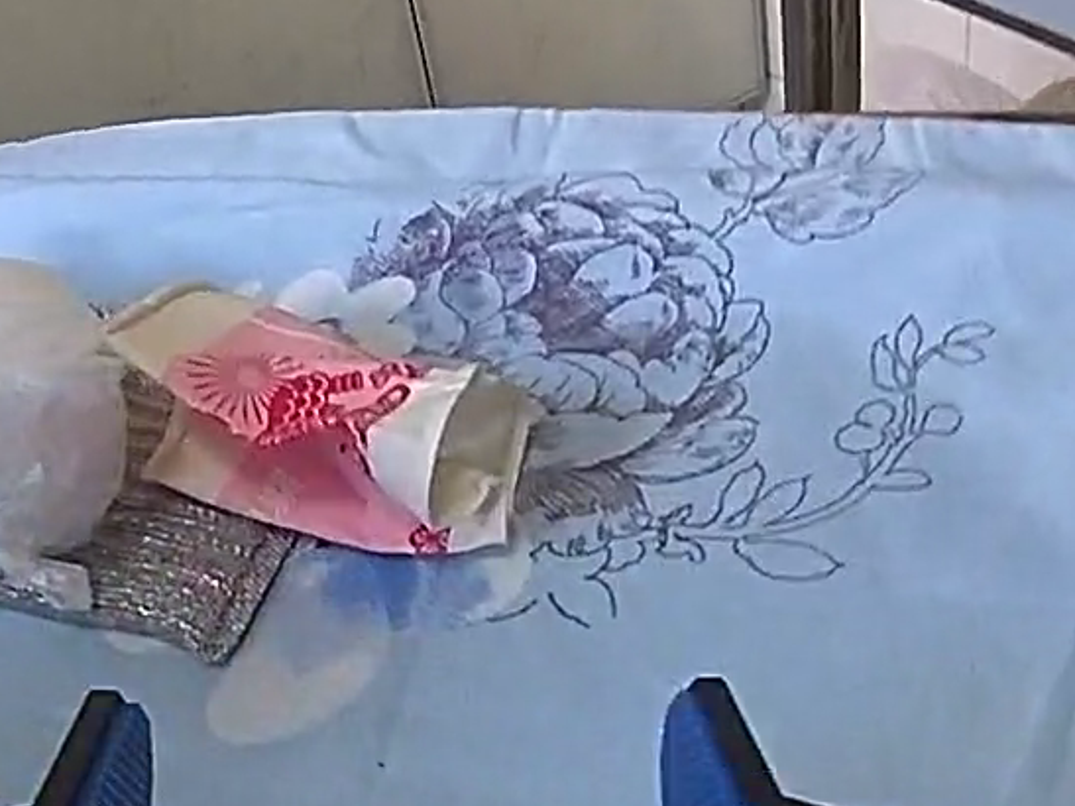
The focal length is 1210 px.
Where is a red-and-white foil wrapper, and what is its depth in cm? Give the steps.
Pixel: (327, 439)
Endpoints: (150, 377), (514, 488)
Size in pixels = √((514 − 150)² + (488 − 377)²) = 381 px
Actual size ≈ 7.8 cm
Distance from the camera = focal length × actual size ÷ size in pixels = 1210 × 7.8 ÷ 381 = 24.8 cm
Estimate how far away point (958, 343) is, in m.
0.260
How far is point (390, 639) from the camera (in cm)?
24.0
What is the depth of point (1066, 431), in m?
0.233
